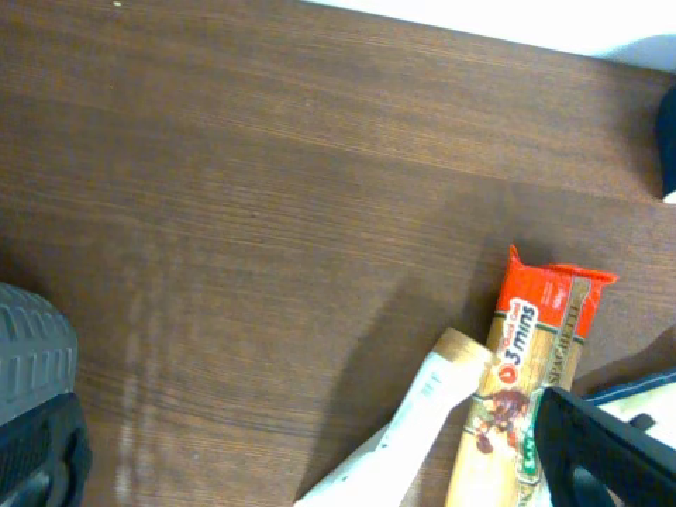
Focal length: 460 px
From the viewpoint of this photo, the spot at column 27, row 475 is 7.4 cm away.
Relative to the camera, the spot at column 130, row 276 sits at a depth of 40.6 cm.
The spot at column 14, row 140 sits 40.9 cm from the camera.
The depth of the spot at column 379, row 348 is 42.7 cm.
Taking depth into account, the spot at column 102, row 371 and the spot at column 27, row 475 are 36.0 cm apart.
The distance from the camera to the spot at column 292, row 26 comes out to 45.9 cm.
